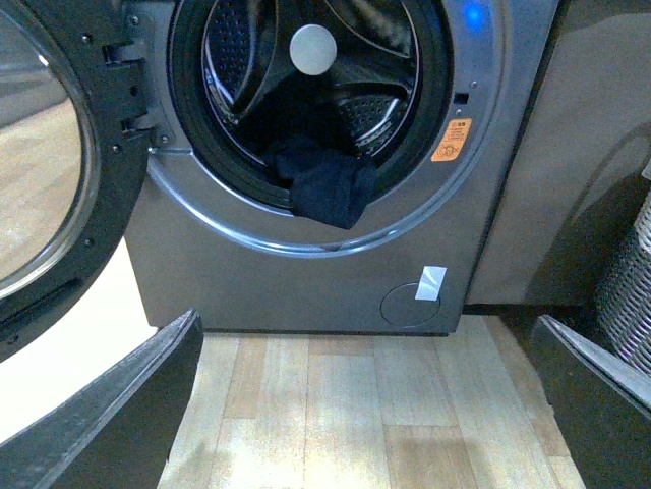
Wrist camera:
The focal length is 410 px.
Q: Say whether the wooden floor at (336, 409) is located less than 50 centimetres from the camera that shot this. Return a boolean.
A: False
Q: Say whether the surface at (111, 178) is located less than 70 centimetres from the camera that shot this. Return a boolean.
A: True
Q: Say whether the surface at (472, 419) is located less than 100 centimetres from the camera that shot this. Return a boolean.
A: True
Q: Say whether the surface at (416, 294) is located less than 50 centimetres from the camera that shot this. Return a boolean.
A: False
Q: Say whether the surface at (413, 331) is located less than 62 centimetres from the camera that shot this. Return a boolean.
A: False
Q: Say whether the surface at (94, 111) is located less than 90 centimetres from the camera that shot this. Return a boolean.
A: True
